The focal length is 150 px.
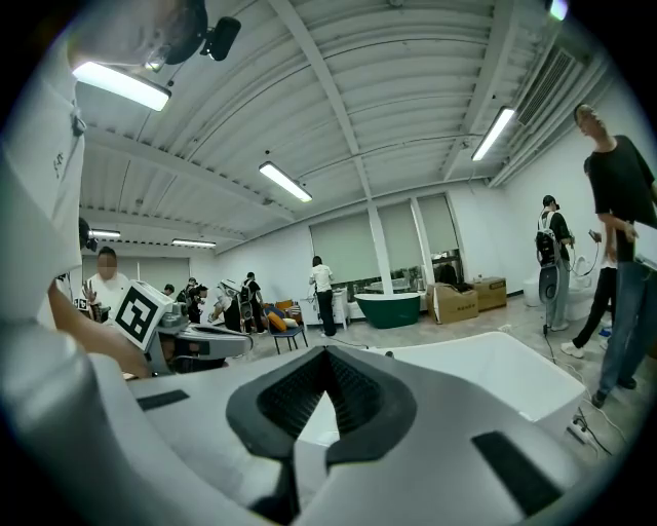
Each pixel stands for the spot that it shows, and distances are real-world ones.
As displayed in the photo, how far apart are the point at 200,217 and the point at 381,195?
12.748 feet

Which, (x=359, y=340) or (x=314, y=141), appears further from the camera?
(x=359, y=340)

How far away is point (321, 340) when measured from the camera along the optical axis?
259.3 cm

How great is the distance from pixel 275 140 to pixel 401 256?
3.026 m

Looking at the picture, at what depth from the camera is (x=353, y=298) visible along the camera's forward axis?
3492mm

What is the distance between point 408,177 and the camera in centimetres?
268.5

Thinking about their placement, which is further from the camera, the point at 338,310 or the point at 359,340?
the point at 338,310

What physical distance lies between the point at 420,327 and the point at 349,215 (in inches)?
106.66

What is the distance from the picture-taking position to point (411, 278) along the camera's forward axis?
123.41 inches

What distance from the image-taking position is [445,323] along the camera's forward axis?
211.7 centimetres

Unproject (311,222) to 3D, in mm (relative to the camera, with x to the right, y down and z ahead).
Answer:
(-423, -1076, 3639)

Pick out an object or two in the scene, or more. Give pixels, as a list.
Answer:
- tub (503,365)

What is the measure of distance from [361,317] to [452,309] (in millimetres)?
1789

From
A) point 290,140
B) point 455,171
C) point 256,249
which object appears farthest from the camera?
point 256,249

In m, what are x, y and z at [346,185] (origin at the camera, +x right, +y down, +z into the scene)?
(0.335, -1.584, 2.798)

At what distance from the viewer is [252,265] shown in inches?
166.61

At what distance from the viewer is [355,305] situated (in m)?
3.286

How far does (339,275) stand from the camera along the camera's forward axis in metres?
3.565
